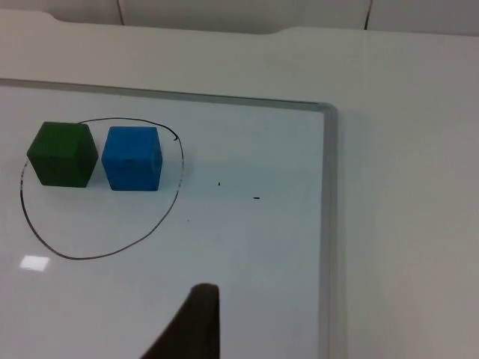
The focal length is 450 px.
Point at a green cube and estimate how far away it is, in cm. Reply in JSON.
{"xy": [62, 153], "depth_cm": 45.6}
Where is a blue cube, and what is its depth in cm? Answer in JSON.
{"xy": [132, 160], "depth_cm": 45.1}
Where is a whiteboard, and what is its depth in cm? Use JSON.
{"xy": [240, 231], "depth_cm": 45.4}
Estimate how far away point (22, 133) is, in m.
0.552
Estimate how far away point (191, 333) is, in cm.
9.1
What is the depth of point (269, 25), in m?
0.754
